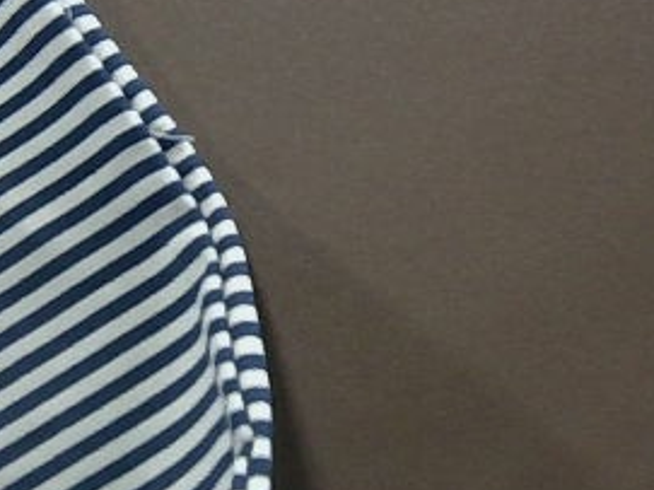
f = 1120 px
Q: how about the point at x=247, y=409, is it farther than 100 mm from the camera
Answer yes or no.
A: Yes.
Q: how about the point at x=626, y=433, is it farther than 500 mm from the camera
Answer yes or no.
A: No.
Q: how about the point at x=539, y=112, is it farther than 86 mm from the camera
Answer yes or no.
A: Yes.
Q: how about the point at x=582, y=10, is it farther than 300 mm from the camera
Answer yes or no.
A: No.
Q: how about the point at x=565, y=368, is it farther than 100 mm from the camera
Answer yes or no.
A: Yes.
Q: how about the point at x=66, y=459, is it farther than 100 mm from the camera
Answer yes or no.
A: Yes.
